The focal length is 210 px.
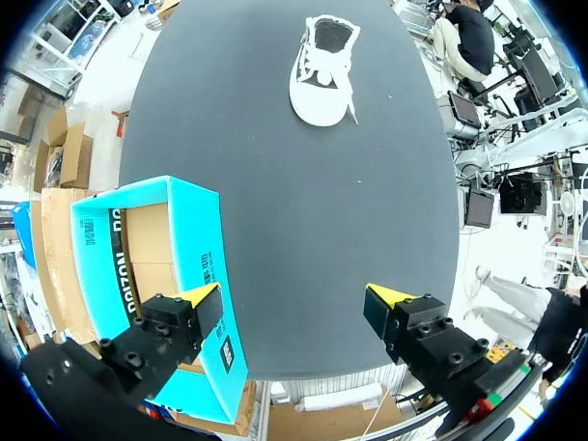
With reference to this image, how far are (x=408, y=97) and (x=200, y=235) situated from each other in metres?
0.446

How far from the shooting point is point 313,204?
0.316m

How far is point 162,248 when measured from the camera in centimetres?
30.3

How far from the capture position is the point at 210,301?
0.093m

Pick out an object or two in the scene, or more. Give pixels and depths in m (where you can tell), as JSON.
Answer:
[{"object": "bare dark table", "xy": [302, 210], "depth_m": 0.317}, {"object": "shoebox", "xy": [93, 247]}, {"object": "shoe", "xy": [323, 69], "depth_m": 0.239}]

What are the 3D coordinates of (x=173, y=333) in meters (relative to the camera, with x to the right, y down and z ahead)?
(-0.045, 0.042, 0.058)

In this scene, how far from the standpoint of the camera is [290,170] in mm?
314

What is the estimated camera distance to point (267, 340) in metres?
0.324

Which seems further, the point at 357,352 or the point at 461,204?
the point at 461,204

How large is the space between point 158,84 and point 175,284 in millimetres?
421

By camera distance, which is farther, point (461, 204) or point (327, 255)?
point (461, 204)

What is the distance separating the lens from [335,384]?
1.083 metres

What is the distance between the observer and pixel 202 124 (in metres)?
0.307

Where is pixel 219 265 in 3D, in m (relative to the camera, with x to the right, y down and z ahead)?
(-0.110, 0.068, 0.285)

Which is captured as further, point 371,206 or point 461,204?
point 461,204

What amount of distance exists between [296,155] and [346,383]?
60.56 inches

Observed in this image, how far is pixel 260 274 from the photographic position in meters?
0.319

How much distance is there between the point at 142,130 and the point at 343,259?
462 mm
